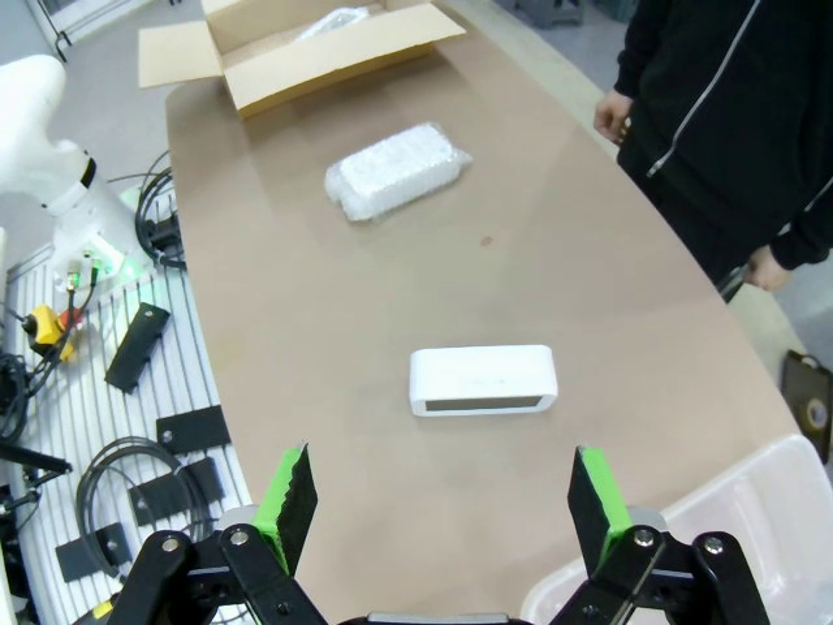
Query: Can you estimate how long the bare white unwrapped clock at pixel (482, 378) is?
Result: about 13.3 centimeters
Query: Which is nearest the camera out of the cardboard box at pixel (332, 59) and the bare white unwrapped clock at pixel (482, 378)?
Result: the bare white unwrapped clock
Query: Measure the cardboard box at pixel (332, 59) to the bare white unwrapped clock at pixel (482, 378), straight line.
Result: about 47.4 centimeters
